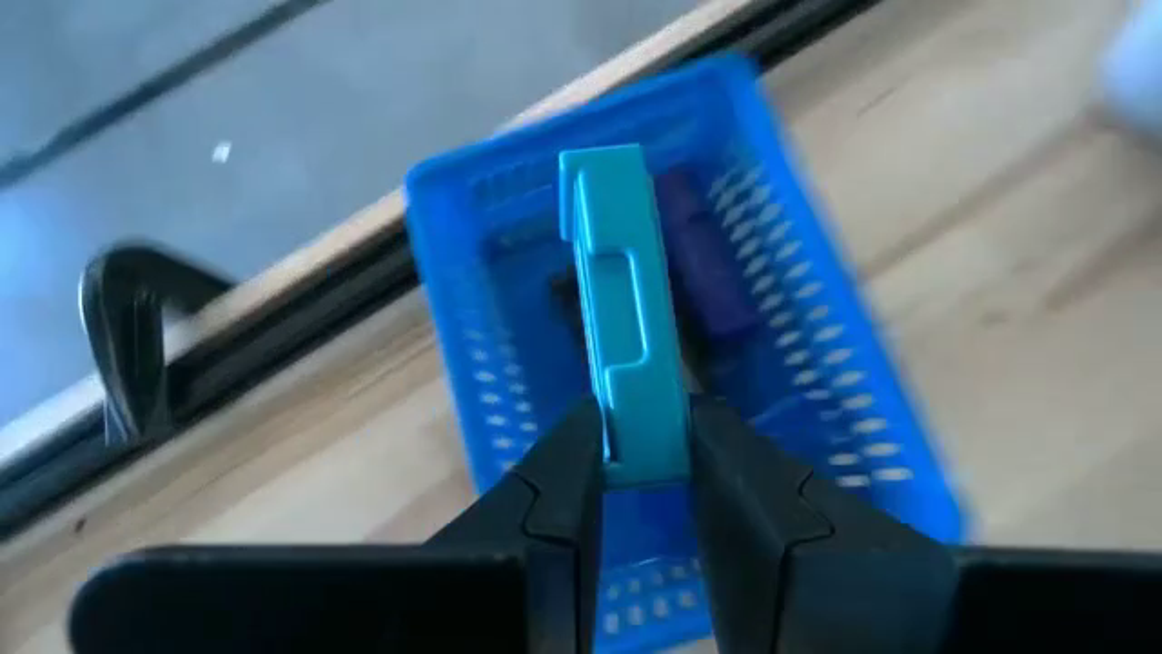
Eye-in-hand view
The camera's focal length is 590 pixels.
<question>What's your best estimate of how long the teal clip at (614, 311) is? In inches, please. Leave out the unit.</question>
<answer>2.4</answer>
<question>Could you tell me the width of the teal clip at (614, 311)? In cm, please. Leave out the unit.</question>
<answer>1.6</answer>
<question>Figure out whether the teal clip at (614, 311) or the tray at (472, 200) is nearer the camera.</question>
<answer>teal clip</answer>
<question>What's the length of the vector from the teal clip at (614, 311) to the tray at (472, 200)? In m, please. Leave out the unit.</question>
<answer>0.118</answer>
